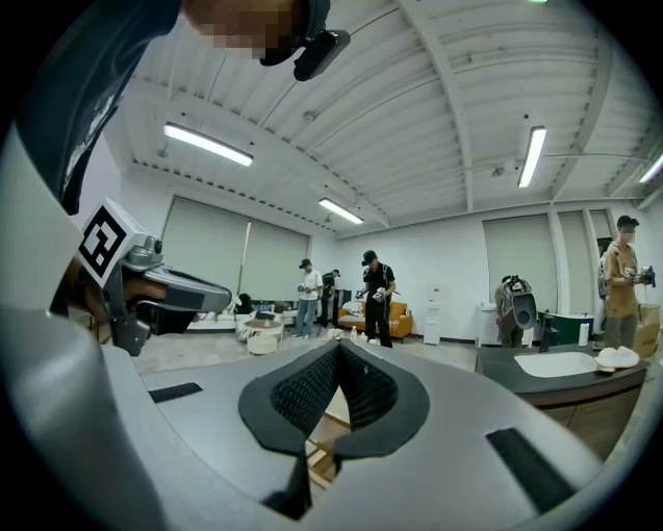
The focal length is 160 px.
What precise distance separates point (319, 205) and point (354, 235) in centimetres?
154.8

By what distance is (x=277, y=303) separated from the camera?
373.9 cm

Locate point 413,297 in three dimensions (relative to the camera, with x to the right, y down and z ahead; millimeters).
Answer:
(1817, 710, 3203)

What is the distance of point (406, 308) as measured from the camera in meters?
3.258

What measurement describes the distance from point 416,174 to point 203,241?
410.2 centimetres

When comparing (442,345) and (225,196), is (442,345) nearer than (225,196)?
Yes

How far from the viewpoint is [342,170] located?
7.220 ft

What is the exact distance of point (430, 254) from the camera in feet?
10.020

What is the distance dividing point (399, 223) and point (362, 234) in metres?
1.161

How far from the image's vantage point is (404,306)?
3257 millimetres

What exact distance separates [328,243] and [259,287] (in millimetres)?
2358

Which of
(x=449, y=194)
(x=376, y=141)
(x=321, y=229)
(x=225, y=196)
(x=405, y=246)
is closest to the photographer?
(x=376, y=141)

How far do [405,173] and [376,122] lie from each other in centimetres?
100.8

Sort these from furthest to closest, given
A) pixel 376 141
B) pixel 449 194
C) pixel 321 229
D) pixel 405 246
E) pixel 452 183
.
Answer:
pixel 321 229 → pixel 405 246 → pixel 449 194 → pixel 452 183 → pixel 376 141

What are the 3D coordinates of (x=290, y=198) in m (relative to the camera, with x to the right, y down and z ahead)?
(-0.870, -1.422, 3.156)

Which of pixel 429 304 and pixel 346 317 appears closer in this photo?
pixel 429 304

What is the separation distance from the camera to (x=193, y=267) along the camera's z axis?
8.475 feet

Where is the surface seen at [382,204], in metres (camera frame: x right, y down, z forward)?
(1.065, -1.286, 3.090)

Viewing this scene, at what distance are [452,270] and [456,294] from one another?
0.490m

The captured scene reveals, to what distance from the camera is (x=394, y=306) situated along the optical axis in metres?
3.307

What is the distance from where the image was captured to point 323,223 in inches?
173.38

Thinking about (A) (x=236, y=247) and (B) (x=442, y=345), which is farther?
(A) (x=236, y=247)

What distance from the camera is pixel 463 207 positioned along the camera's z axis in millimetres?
2474
